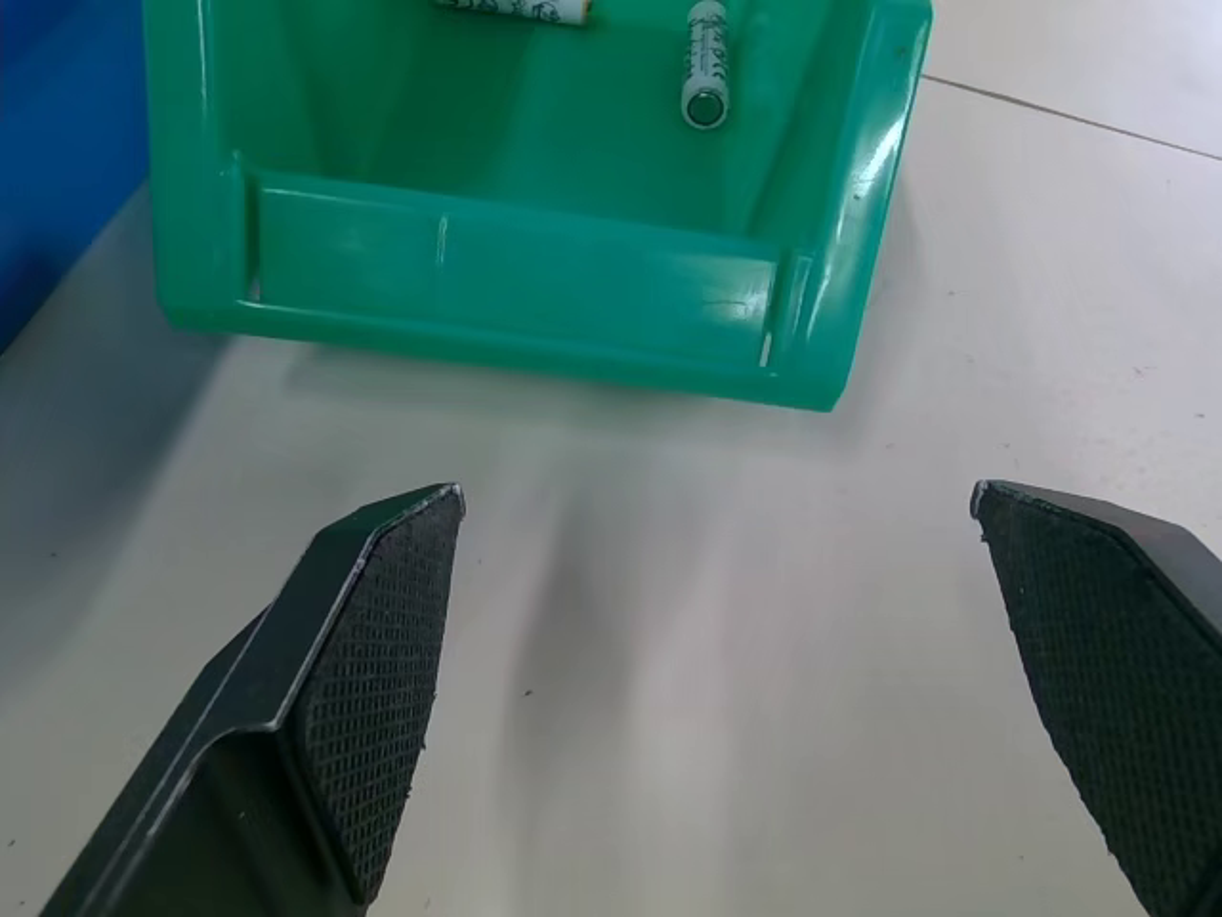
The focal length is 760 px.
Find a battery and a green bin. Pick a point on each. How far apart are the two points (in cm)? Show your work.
Battery: pixel (707, 90), depth ~ 19.7 cm
Green bin: pixel (506, 153), depth ~ 20.0 cm
Gap across the image ~ 5.5 cm
Depth gap = 20.0 - 19.7 = 0.3 cm
Total distance = sqrt(gap across the image**2 + depth gap**2) = sqrt(5.5**2 + 0.3**2) = 5.5 cm
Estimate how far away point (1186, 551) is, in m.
0.070
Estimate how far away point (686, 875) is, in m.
0.125
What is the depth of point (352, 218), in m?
0.127
